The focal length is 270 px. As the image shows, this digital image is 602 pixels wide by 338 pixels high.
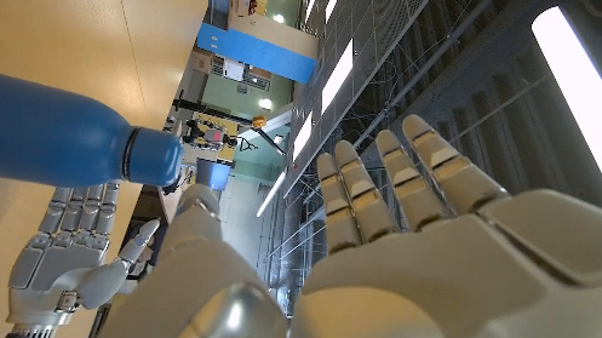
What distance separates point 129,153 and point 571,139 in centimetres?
340.8

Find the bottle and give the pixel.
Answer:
(35, 139)

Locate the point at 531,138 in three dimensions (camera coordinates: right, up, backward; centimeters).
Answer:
(243.2, 29.5, -270.3)

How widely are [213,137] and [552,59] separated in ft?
12.75

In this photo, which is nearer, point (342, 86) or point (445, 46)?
point (445, 46)

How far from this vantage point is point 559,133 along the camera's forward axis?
2464 mm

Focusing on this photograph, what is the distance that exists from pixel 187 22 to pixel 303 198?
543.0 centimetres

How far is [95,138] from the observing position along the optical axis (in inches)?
8.15

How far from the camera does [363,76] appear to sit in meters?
3.78

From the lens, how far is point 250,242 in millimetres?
5944

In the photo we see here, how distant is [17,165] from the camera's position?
19.3 centimetres

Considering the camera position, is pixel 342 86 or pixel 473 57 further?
pixel 342 86

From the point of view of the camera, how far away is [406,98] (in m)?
4.40

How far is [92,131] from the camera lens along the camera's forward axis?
20.7cm

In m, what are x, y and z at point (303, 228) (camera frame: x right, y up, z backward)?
(0.072, -1.255, -6.242)

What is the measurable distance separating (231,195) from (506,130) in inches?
197.23

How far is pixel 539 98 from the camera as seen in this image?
2.70 m

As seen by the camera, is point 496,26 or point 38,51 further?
point 496,26
